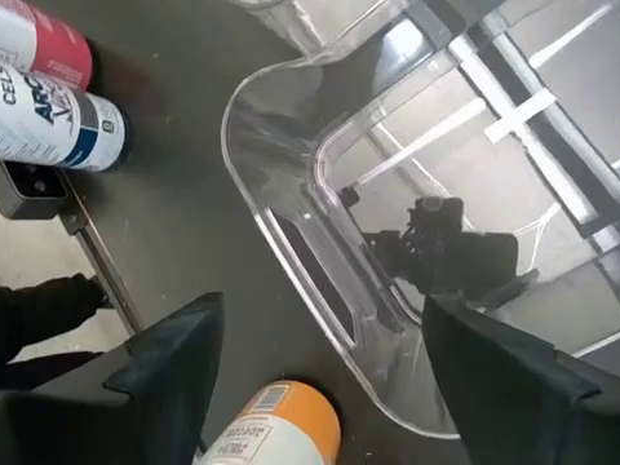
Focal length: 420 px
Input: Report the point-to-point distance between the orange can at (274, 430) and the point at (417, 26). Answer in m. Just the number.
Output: 0.246
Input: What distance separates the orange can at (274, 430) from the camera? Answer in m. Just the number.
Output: 0.218
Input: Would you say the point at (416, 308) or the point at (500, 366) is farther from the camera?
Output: point at (416, 308)
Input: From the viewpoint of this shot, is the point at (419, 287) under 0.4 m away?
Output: yes
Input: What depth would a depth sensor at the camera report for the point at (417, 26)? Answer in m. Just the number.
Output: 0.257
